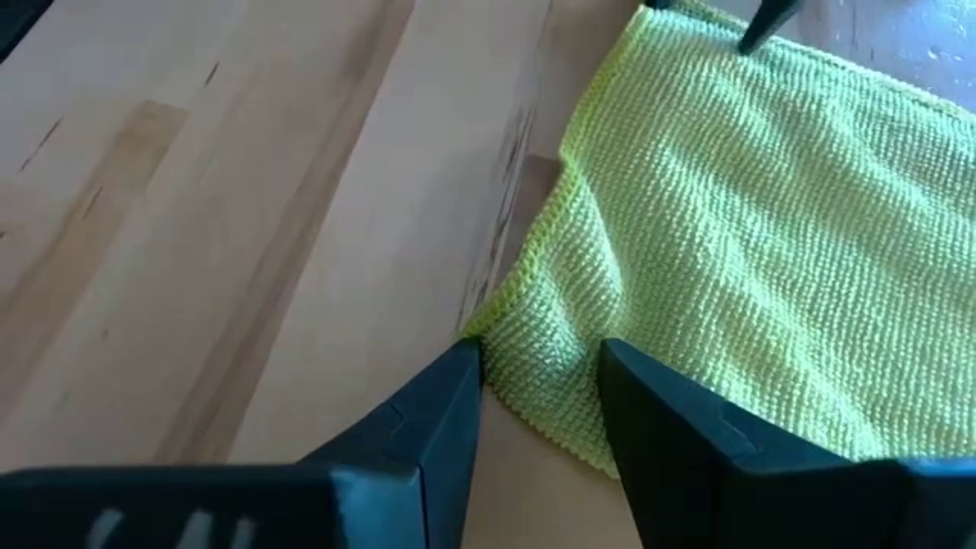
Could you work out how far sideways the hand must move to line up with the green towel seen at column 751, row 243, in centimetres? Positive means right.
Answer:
5.1
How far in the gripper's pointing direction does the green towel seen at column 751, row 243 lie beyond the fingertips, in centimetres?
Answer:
2.0
